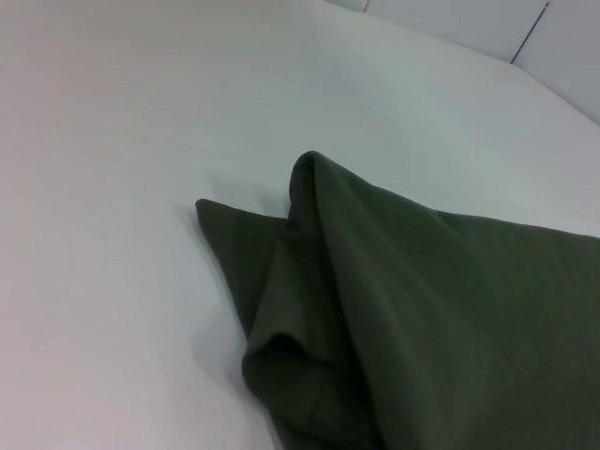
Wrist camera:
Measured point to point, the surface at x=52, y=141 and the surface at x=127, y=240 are 90 millimeters apart.
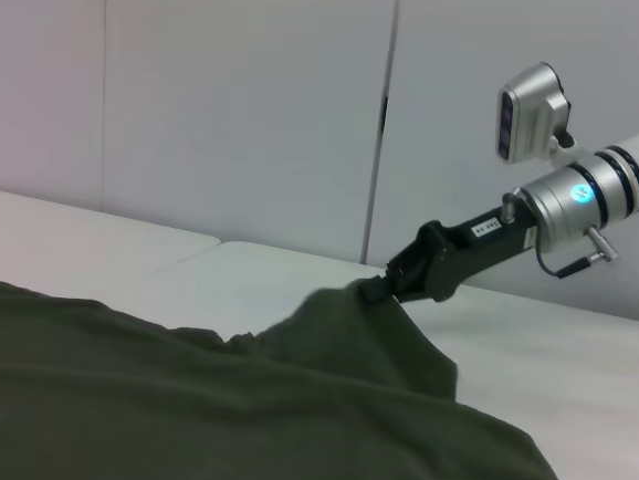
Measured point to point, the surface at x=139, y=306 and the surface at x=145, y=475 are 268 millimeters apart.
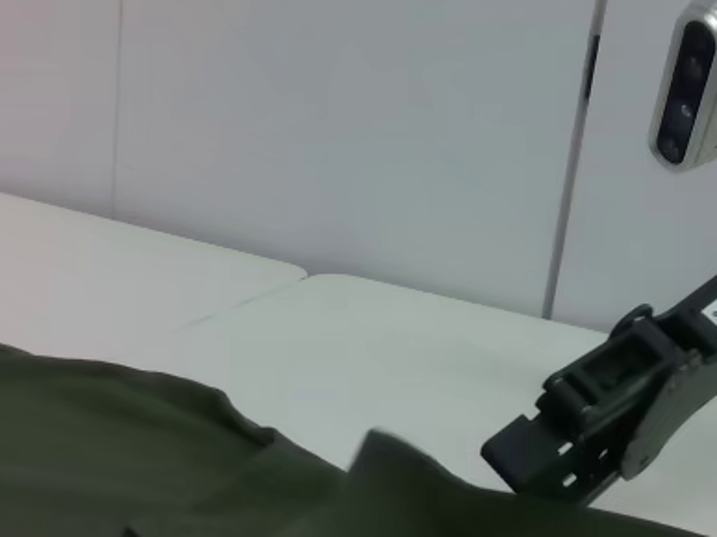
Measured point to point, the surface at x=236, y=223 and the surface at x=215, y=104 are 96 millimeters apart.
